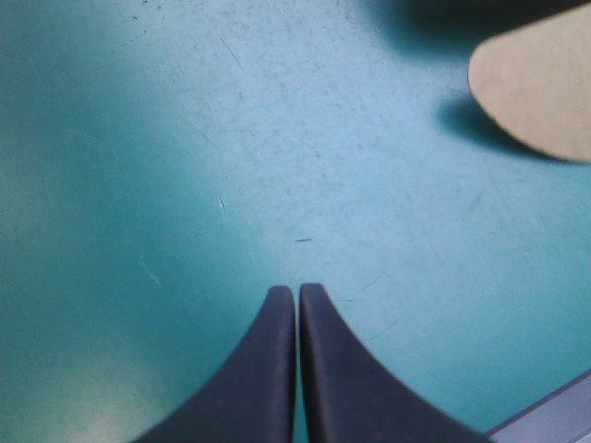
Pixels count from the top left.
**Question:** For this photo, is the teal-green cover at column 139, row 138 or the spot at pixel column 43, row 402 closer to the camera? Tell me briefly.
**Answer:** The closer one is the spot at pixel column 43, row 402.

**Question:** What's the distance to the spot at pixel column 429, row 278 from the camera position in centimeters? Tell me briefly.
**Answer:** The spot at pixel column 429, row 278 sits about 24.3 cm away.

**Question:** Camera distance of the spot at pixel column 577, row 148 in centimeters? Tell me briefly.
**Answer:** Close to 25.3 cm.

**Question:** Which of these two is further from the camera: the spot at pixel column 388, row 405, the spot at pixel column 159, row 412? Tell me briefly.
**Answer:** The spot at pixel column 159, row 412 sits farther back.

**Question:** How far is the spot at pixel column 545, row 322 from me, looking through this camera in centimeters? Tell me briefly.
**Answer:** Roughly 23.7 cm.

